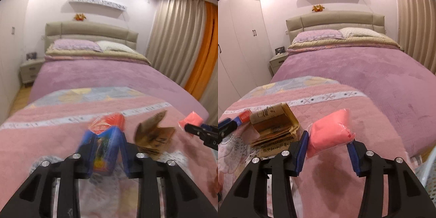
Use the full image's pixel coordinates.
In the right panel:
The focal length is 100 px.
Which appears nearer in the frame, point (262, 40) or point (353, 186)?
point (353, 186)

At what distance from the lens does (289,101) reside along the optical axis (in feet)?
0.712

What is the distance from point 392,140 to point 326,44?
1358mm

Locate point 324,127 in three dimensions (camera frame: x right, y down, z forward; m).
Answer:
(-0.003, 0.019, 0.107)

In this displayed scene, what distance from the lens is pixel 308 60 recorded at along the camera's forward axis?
923mm

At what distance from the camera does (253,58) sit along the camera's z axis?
3.940 ft

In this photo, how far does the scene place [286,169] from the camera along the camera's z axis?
63 mm

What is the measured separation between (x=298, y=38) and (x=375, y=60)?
1.087m

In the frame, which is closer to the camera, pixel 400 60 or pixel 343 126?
pixel 343 126

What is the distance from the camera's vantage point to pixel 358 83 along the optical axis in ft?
1.848

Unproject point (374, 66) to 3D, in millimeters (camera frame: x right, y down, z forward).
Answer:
(373, -332, 704)

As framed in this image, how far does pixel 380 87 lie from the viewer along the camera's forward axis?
1.709 feet

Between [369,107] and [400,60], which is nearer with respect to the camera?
[369,107]

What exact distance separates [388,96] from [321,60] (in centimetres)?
68.2

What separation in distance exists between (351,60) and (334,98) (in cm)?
77.3

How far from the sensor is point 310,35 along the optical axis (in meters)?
1.170

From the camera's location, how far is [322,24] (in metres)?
1.367
